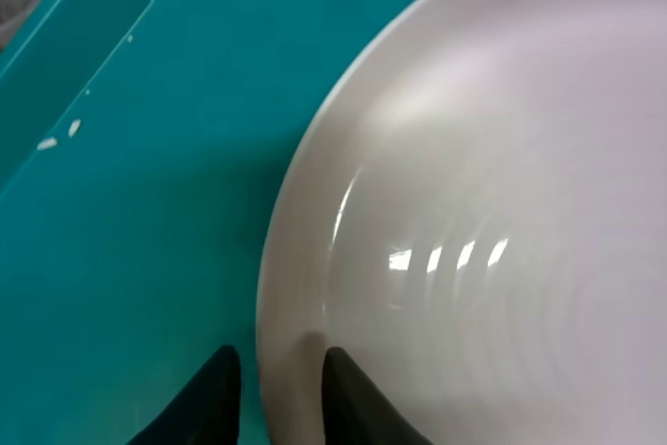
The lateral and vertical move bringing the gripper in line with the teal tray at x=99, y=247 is 5.4 centimeters left and 1.4 centimeters up.
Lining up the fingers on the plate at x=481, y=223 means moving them 5.4 centimeters right and 2.6 centimeters up.
